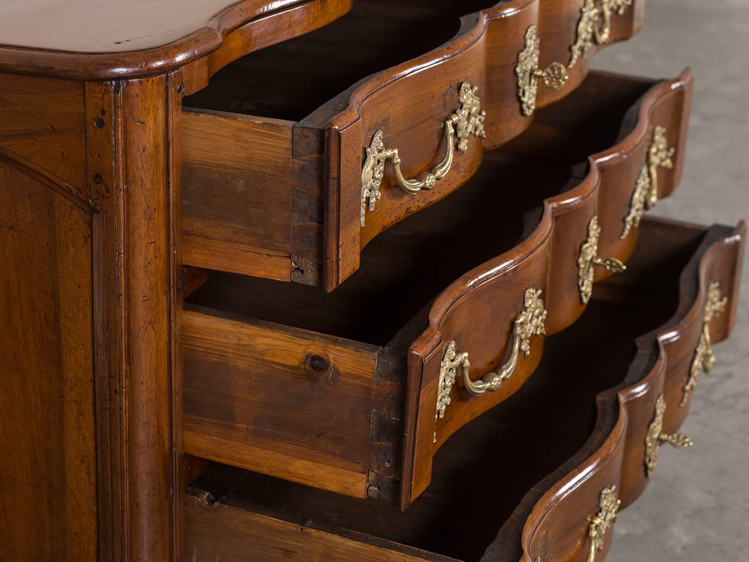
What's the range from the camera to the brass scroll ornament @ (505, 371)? about 2.14 metres
